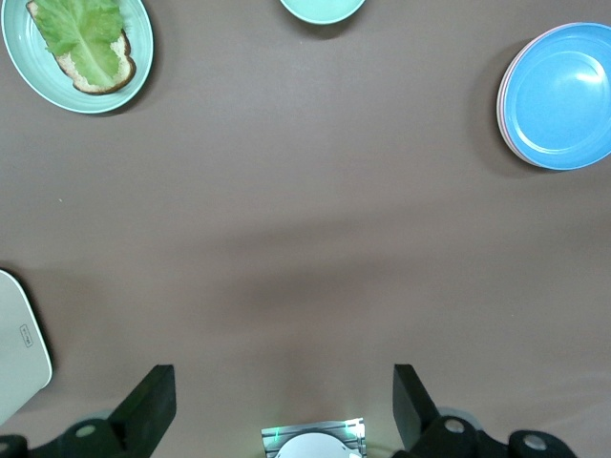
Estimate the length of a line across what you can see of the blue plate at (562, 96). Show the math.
Physical size ≈ 19.9 cm
Opposite edges: (553, 28), (553, 170)
Apparent size = 170 − 28 = 142 px
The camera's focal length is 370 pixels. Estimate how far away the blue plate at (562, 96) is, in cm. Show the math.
Distance = focal length × physical size ÷ apparent size = 370 × 19.9 ÷ 142 = 51.9 cm
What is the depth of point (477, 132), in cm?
56.8
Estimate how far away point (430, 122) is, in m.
0.563
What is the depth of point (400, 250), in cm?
61.3
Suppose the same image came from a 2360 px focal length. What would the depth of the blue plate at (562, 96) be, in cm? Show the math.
Distance = focal length × physical size ÷ apparent size = 2360 × 19.9 ÷ 142 = 330.7 cm
